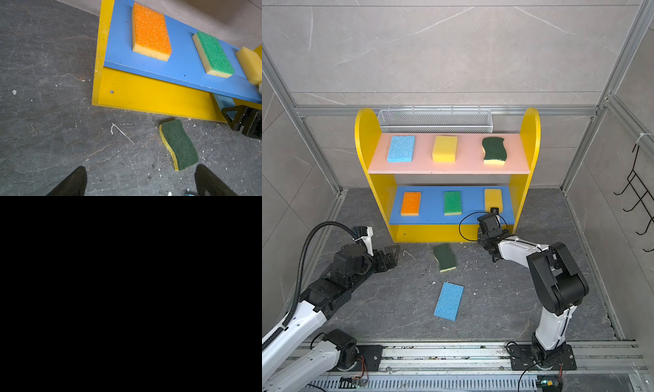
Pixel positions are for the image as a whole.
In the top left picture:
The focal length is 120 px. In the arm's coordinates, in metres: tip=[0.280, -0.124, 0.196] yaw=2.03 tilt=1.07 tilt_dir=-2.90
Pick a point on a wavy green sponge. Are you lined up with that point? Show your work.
Wavy green sponge: at (179, 145)
Where the gripper would land if lowered vertically: (106, 182)
Error right in the image: about 0.165 m
Error up in the image: about 0.076 m
Image right, in the arm's axes = (cos(yaw), sin(yaw)) = (cos(2.03), sin(2.03)) = (-0.443, 0.896)
Image up, in the arm's axes = (-sin(yaw), cos(yaw)) = (-0.896, -0.443)
Move = error right * image right + error up * image up = 0.165 * (-0.443, 0.896) + 0.076 * (-0.896, -0.443) = (-0.141, 0.114) m
Goal = tip + move = (0.280, -0.124) + (-0.141, 0.114) = (0.139, -0.010) m
Distance to move = sqrt((-0.141)^2 + 0.114^2) = 0.181 m
Lined up (within 0.02 m)? 0.181 >= 0.02, so no
